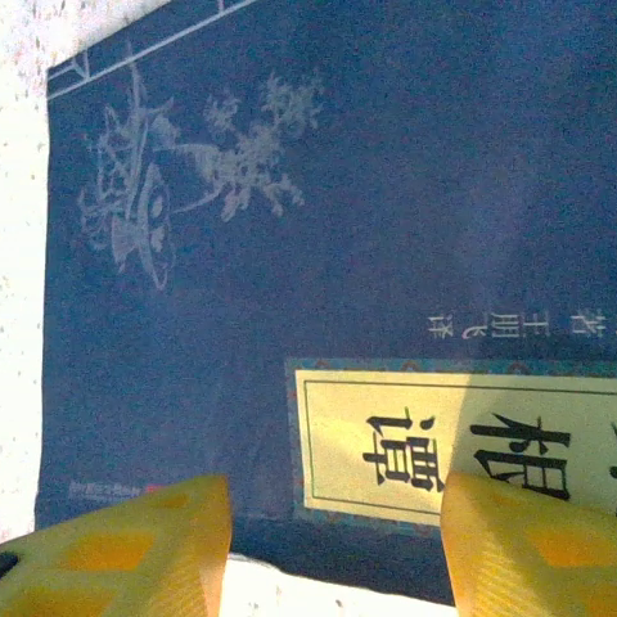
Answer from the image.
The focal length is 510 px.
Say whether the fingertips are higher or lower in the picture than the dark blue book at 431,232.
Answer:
Lower
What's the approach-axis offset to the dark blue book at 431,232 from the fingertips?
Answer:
Around 2.2 centimetres
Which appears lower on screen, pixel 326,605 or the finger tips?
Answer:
Pixel 326,605
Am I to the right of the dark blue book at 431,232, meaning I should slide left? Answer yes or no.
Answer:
No
